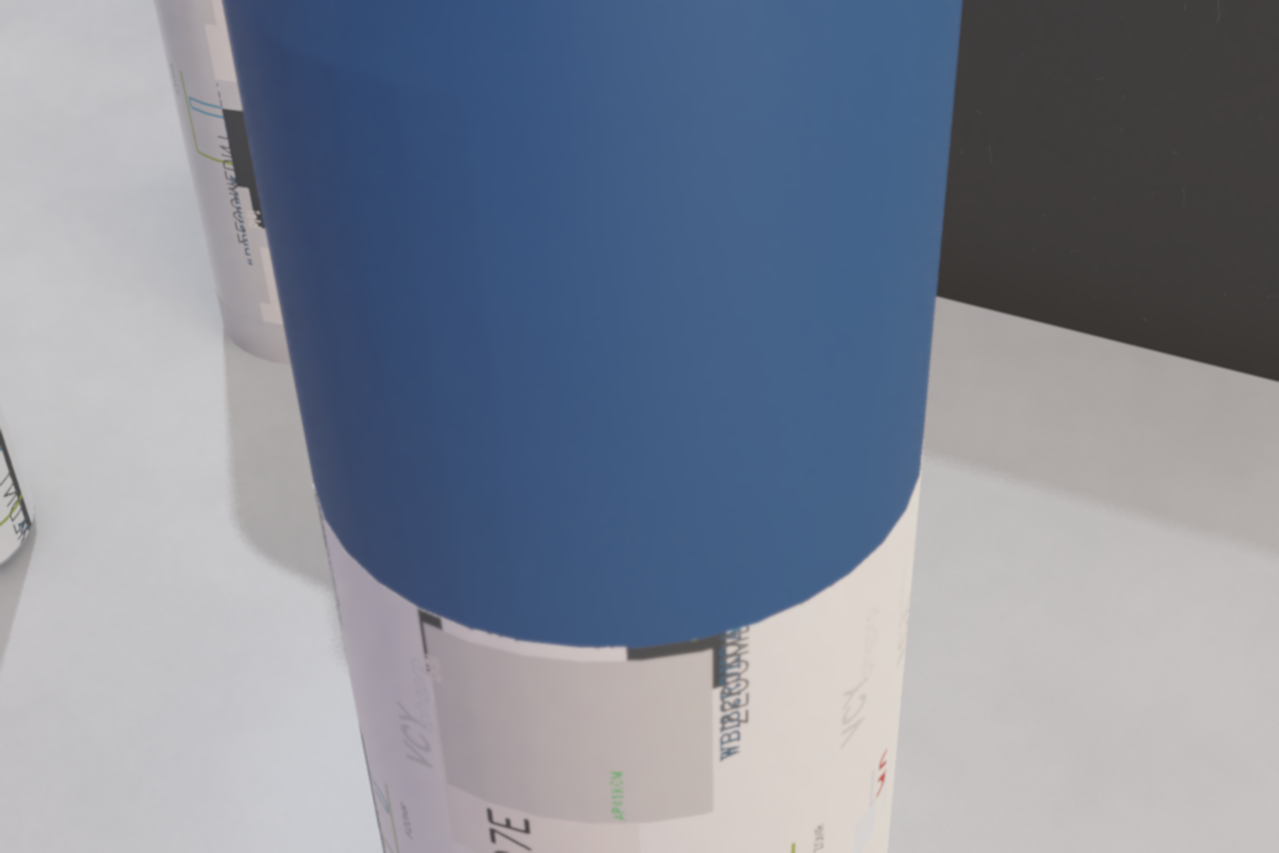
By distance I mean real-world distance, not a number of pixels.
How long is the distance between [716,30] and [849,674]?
10.4 centimetres

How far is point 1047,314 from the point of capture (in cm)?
53.8

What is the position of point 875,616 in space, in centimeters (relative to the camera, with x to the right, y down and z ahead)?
(3.3, 2.6, 24.5)

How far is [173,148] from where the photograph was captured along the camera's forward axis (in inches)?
25.28

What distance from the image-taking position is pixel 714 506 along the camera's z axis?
0.693ft

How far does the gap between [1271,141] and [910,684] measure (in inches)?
7.04

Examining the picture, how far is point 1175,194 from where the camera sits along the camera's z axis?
0.496 m

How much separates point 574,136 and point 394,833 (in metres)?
0.139

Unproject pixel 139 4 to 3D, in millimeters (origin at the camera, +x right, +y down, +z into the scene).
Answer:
(-208, -175, 738)

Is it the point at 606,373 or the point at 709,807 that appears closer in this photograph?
the point at 606,373

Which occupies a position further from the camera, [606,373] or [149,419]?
[149,419]

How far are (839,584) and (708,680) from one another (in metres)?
0.021

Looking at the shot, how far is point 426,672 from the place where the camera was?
23.8 centimetres

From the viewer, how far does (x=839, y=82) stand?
0.604 ft

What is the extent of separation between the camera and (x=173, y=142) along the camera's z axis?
2.118 feet

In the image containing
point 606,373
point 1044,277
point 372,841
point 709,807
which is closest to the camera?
point 606,373

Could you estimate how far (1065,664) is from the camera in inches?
16.92

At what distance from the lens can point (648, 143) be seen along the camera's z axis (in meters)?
0.179

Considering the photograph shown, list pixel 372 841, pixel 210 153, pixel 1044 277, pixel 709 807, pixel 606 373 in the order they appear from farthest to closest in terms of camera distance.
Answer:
pixel 1044 277 > pixel 210 153 > pixel 372 841 > pixel 709 807 > pixel 606 373

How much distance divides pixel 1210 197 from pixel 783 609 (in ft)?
1.019

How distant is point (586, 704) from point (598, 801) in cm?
1.9

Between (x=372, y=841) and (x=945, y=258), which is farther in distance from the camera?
(x=945, y=258)

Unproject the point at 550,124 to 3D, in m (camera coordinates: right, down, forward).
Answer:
(-0.009, -0.030, 0.177)
